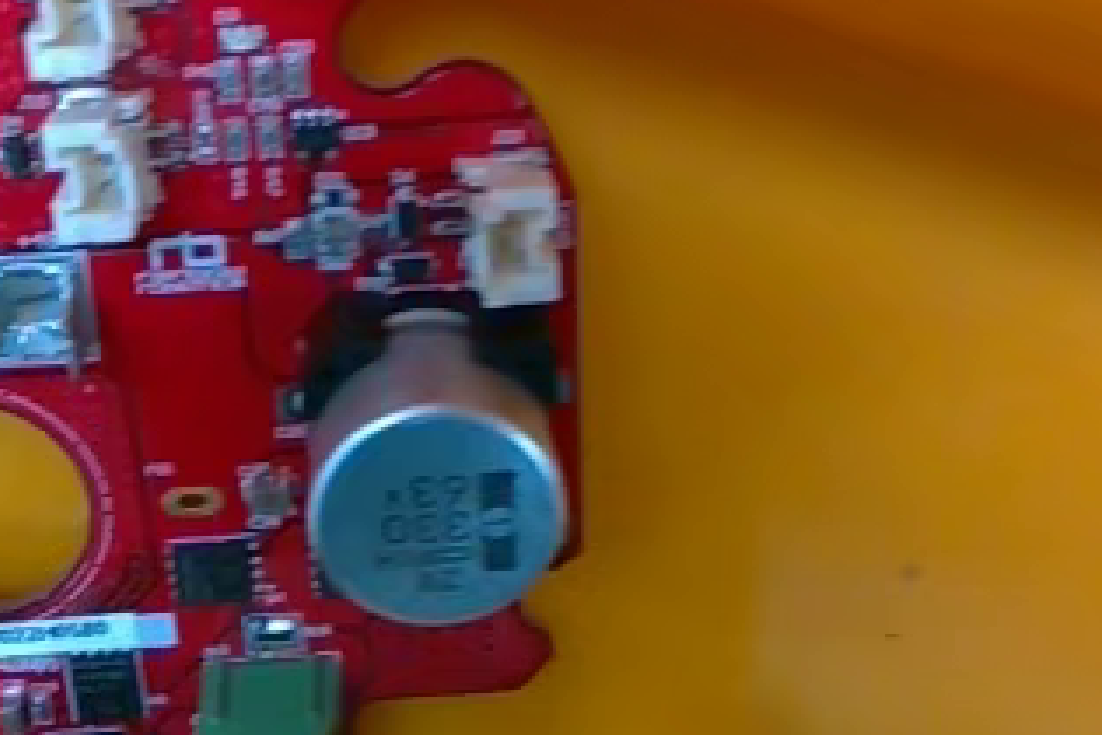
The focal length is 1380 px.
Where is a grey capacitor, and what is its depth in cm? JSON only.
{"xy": [421, 481], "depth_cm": 8.5}
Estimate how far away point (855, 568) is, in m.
0.11
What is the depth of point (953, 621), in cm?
11.5
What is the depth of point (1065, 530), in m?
0.11
